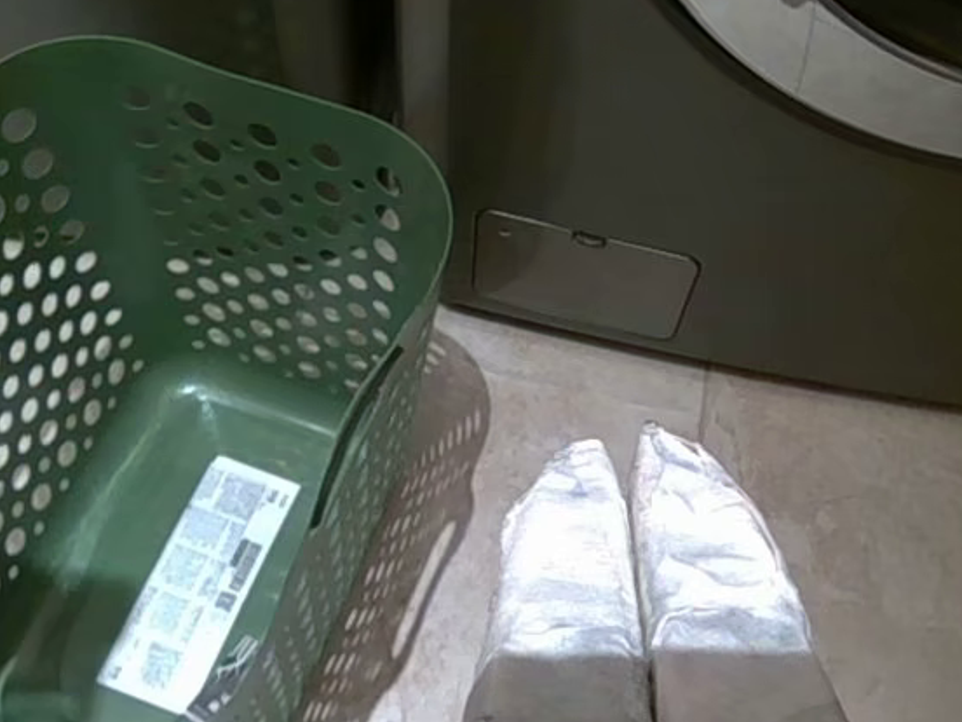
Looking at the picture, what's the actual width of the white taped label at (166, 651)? 7.0 centimeters
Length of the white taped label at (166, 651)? 19.1 centimeters
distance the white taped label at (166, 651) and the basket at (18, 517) 13.8 centimeters
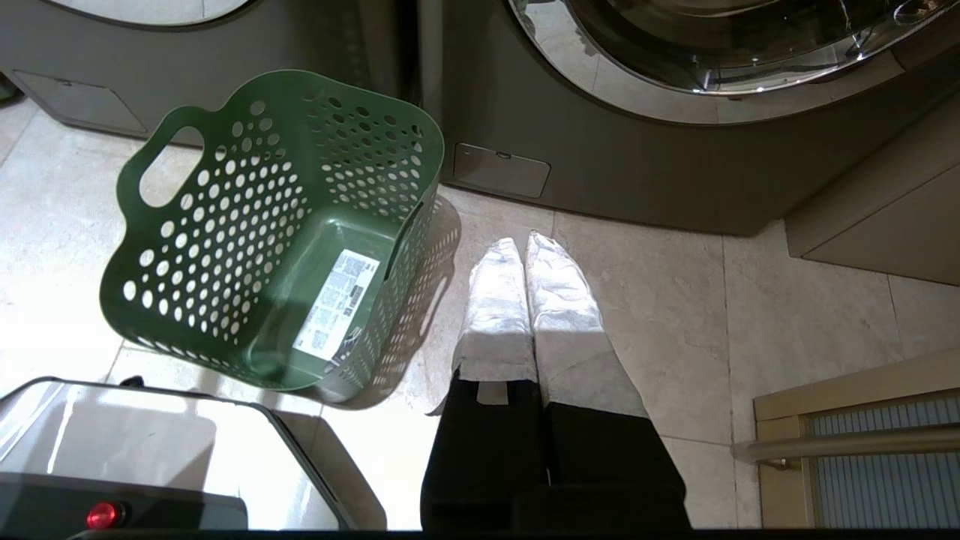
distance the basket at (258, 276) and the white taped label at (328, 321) 13.2 centimeters
